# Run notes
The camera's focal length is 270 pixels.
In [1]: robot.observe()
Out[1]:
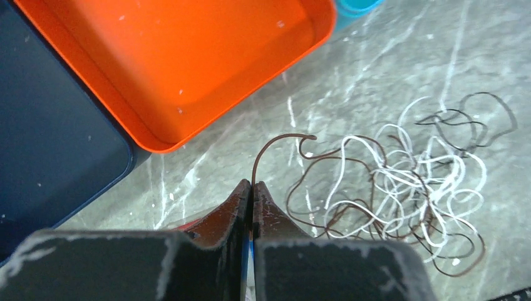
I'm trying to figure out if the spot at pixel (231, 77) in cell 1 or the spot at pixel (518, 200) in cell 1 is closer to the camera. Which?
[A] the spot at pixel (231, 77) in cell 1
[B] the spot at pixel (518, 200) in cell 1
[A]

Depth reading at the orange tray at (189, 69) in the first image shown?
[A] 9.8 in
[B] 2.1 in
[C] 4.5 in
[A]

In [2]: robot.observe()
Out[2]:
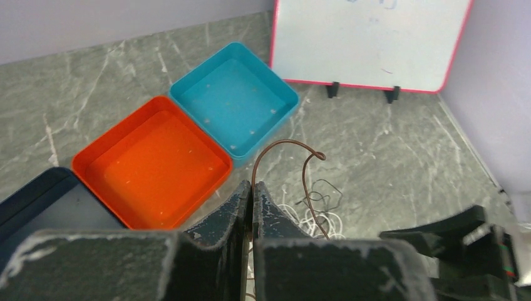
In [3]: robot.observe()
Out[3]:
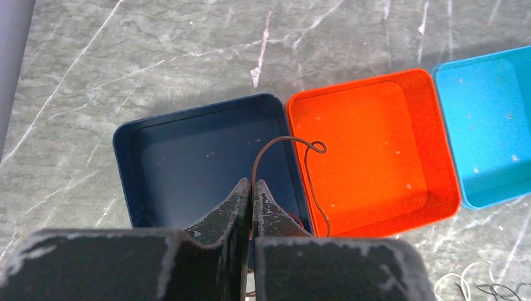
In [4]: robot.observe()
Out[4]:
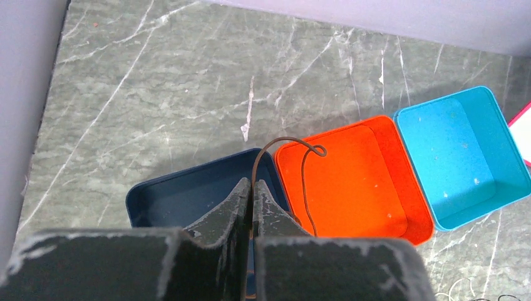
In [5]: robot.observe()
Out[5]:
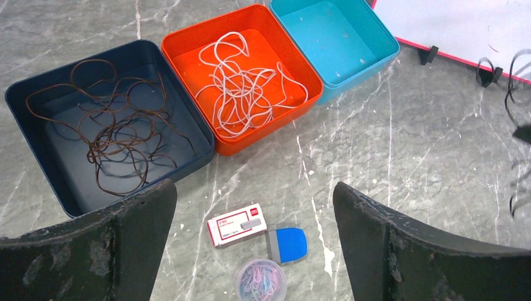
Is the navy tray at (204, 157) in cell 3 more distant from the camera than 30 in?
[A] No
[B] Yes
[A]

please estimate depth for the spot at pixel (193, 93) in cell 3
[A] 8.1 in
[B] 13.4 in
[B]

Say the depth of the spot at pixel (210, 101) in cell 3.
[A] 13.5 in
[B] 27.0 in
[A]

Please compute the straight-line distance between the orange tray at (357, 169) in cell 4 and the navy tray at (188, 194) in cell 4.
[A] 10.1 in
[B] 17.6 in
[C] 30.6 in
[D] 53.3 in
[A]

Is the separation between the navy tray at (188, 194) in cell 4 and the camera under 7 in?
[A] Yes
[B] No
[B]

